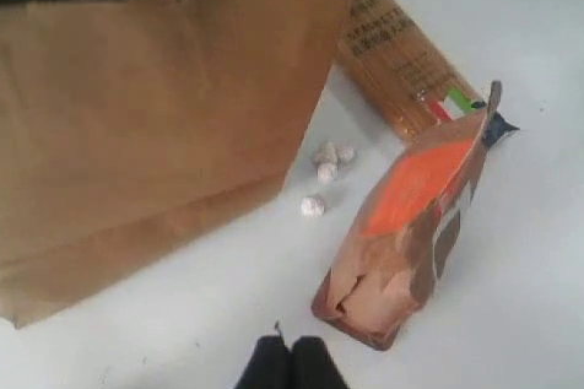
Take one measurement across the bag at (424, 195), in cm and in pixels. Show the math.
Real size ≈ 17.0 cm
Edge pixels: (353, 335), (465, 115)
Size in pixels = √((465 − 353)² + (335 − 115)²) = 247 px
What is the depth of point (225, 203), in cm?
42.0
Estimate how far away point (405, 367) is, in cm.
43.5
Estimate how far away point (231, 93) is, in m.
0.29
